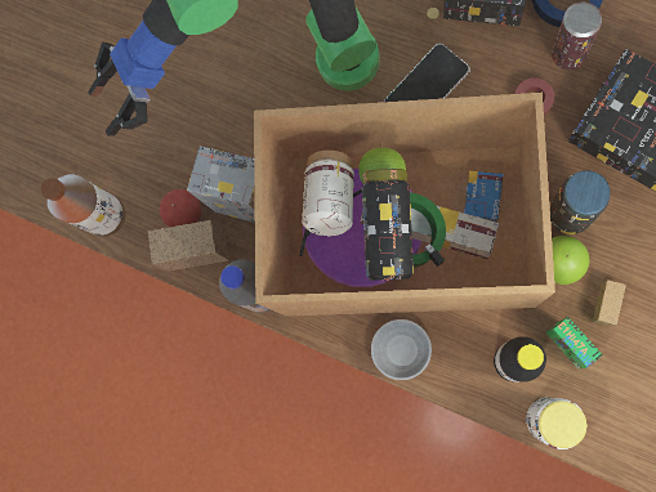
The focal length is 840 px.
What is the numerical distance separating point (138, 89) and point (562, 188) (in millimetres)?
582

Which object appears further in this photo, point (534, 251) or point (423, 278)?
point (423, 278)

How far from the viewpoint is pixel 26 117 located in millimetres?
1412

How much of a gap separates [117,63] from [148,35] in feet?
0.222

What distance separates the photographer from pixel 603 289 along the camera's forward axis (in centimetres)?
121.4

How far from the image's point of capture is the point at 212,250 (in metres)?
1.246

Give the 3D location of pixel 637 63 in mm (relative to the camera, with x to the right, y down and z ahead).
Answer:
(457, -269, 1234)

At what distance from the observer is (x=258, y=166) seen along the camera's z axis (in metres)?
1.115

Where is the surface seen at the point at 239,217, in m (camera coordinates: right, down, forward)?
(-0.139, -0.045, 1.317)

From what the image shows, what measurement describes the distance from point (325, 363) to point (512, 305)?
0.847 meters

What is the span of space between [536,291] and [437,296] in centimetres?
12.3

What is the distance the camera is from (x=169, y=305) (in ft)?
6.773

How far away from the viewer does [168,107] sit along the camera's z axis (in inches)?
54.42

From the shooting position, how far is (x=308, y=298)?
1078 mm

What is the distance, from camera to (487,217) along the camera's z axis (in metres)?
1.257
